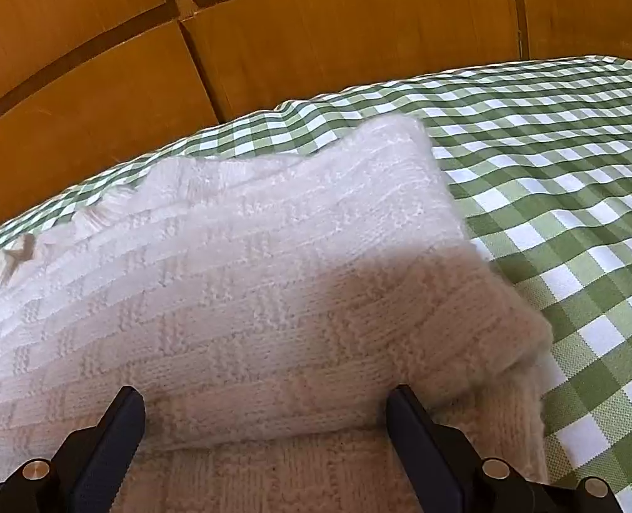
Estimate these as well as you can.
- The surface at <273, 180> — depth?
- Roughly 198 mm.
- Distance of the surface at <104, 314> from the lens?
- Looks like 156 mm.
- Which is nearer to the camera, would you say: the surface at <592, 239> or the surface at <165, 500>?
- The surface at <165, 500>, I think.
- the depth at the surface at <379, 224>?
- I'd estimate 150 mm.
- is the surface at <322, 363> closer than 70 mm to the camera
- No.
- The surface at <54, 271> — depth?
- Looks like 204 mm.
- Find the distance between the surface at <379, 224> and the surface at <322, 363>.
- The distance is about 61 mm.
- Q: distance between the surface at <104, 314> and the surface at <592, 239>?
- It's about 229 mm.
